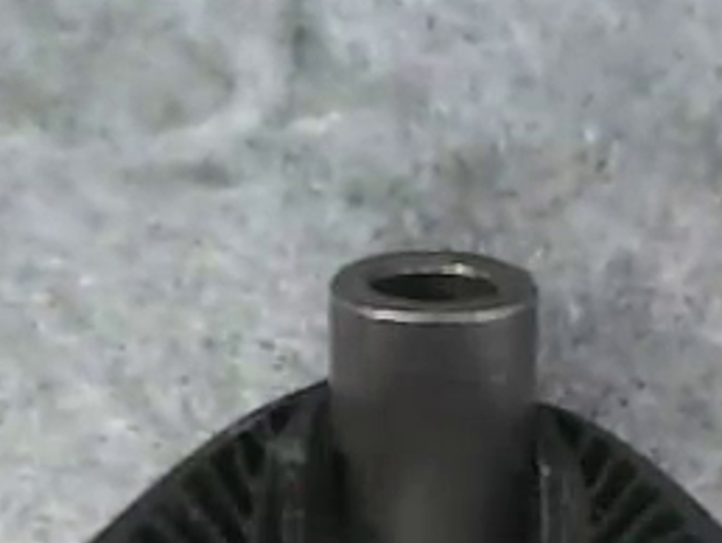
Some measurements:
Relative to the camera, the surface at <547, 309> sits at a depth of 12.8 cm.
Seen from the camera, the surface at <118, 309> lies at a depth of 13.2 cm.
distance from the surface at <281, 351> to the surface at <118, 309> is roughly 1.7 cm
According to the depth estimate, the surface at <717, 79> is 12.0 cm from the camera.
